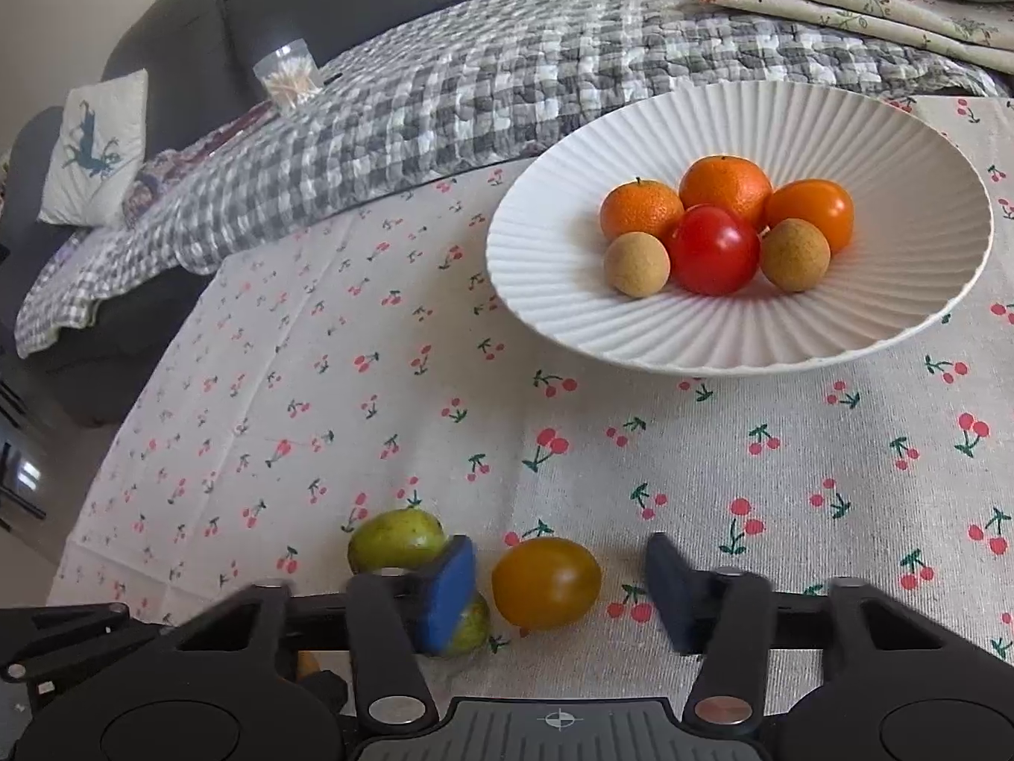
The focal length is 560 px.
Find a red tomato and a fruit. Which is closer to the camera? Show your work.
Red tomato: pixel (711, 246), depth ≈ 19.8 cm
Fruit: pixel (546, 583), depth ≈ 15.4 cm
Compare the depths: 15.4 < 19.8
Closer to the camera: fruit
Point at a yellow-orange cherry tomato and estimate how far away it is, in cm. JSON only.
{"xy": [819, 202], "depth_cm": 19.1}
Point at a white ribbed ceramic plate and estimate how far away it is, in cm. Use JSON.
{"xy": [918, 249], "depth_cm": 17.1}
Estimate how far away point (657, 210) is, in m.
0.214
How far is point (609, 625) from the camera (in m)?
0.159
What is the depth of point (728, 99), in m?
0.258
